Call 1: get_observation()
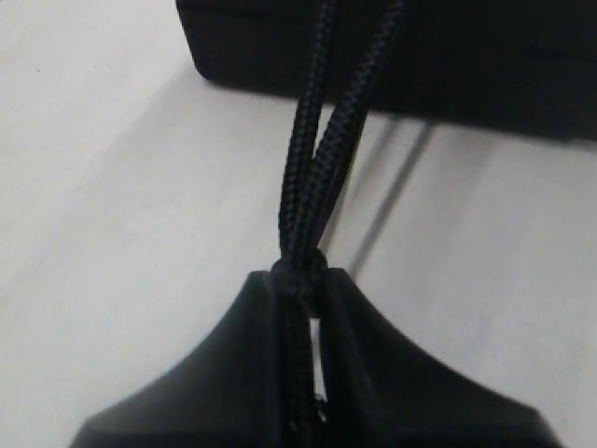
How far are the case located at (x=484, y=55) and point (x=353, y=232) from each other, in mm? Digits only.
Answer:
115
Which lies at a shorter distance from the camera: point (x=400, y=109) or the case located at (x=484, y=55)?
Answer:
case located at (x=484, y=55)
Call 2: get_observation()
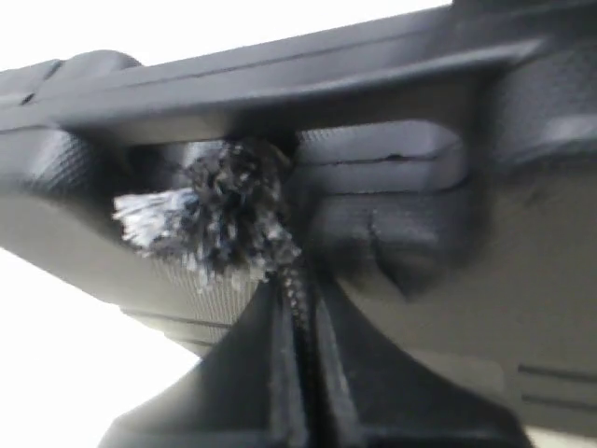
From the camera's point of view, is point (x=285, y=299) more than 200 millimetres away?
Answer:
No
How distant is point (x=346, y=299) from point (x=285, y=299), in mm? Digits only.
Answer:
13
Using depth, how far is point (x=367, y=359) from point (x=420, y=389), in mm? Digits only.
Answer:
12
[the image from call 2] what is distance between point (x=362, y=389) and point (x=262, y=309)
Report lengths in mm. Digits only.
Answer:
34
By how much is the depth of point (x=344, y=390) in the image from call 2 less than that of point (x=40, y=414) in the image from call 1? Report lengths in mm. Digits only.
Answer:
167
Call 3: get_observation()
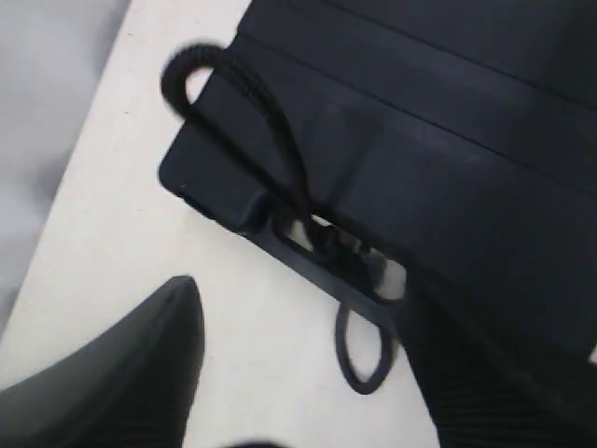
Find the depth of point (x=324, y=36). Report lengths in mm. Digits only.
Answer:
279
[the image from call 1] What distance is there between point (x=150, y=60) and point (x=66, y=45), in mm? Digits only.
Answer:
71
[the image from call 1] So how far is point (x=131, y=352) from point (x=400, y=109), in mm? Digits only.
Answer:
211
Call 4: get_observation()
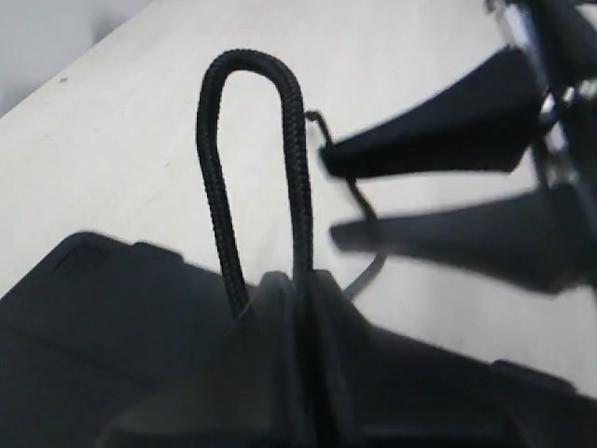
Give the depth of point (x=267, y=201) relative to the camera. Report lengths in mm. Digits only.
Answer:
339
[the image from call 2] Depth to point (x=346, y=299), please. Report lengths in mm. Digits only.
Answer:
98
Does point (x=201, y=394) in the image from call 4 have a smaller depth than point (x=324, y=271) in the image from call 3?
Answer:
Yes
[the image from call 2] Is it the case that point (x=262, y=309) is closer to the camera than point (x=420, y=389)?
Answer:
No
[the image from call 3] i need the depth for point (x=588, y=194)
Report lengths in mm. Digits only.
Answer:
214
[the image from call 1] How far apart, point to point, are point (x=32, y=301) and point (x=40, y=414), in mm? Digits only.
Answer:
61
